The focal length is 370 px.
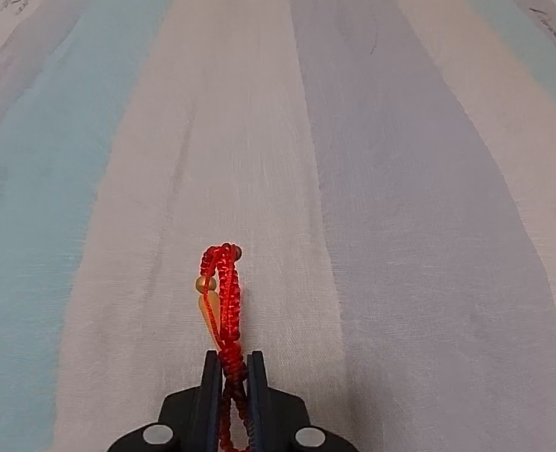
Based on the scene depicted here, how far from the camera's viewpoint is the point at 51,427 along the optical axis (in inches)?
5.65

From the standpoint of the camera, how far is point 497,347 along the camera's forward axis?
0.569ft

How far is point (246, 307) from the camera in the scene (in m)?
0.183

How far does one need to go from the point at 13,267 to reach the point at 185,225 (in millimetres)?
120

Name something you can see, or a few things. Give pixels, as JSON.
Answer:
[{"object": "red braided cord bracelet", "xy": [225, 296]}]

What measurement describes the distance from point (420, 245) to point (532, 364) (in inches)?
3.94

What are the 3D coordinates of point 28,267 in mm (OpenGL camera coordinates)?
(-158, -22, -197)

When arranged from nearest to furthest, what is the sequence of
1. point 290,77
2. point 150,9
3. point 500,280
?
1. point 500,280
2. point 290,77
3. point 150,9

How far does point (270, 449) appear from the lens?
0.068m

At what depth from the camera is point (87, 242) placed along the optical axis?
0.683ft

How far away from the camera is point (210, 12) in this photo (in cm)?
39.1

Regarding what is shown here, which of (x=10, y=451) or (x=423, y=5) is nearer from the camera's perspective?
(x=10, y=451)

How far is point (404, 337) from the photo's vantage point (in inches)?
6.97

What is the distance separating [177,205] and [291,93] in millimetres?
138

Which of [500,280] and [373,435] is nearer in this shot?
[373,435]

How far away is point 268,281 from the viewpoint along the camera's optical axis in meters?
0.193

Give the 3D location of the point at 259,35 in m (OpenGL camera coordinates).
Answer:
(-0.015, 0.200, -0.354)

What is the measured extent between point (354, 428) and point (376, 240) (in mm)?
104
